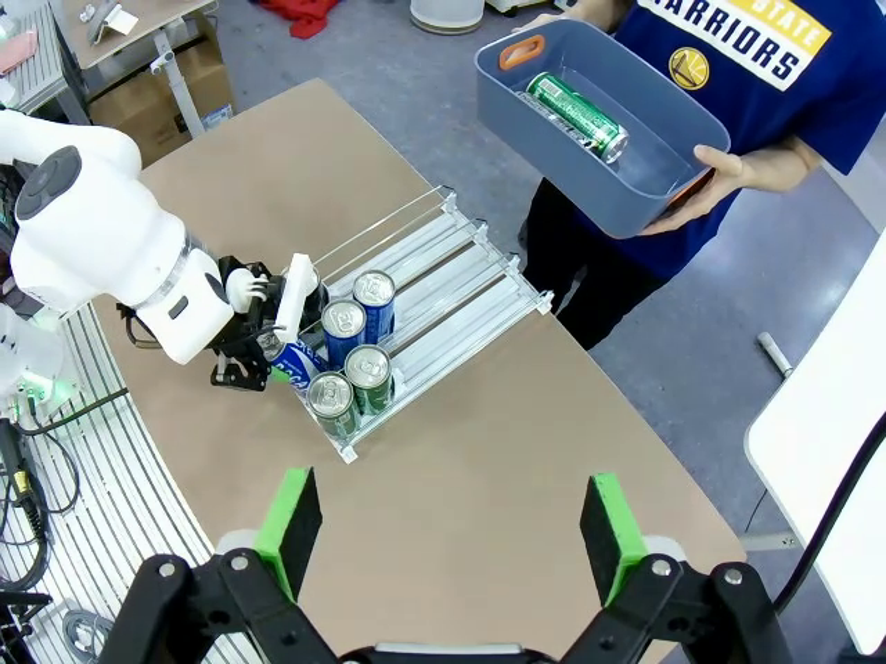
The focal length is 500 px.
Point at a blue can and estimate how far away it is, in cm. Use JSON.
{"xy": [342, 318], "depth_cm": 56.4}
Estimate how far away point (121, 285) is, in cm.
33.5
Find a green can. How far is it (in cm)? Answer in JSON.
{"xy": [607, 137], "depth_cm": 50.2}
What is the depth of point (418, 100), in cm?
206.3
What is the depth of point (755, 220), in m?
2.053
